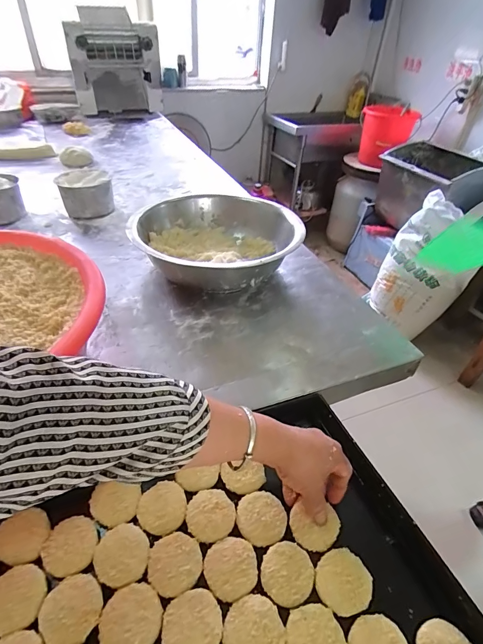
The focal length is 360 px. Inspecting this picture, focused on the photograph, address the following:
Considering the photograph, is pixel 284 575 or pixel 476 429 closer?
pixel 284 575

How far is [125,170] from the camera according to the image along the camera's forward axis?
4.265ft

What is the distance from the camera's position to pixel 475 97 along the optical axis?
182.6 cm

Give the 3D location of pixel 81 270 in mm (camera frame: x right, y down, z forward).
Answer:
(-245, -79, 536)

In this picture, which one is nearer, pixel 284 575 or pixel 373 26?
pixel 284 575

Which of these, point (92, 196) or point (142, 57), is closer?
point (92, 196)

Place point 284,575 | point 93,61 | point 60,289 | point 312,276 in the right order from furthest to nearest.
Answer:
1. point 93,61
2. point 312,276
3. point 60,289
4. point 284,575

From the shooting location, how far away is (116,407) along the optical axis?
28.8cm

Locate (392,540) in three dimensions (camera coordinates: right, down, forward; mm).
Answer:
(182, 265, 437)

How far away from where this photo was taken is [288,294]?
2.468 feet

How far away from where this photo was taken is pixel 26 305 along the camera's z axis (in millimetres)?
485

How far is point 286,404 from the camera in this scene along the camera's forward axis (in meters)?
0.543

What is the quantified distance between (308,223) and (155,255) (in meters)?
2.046

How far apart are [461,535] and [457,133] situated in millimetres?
1931

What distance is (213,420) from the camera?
1.105 feet

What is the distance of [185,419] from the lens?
316 mm

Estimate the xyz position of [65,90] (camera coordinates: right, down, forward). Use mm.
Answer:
(-1048, -1377, 2086)

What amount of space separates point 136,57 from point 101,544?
6.415 ft

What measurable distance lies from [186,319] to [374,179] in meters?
1.920

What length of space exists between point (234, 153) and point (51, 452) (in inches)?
102.81

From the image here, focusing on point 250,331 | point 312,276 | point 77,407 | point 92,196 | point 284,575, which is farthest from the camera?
point 92,196

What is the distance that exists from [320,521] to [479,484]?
126.5 cm

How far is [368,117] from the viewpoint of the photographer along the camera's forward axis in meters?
2.020
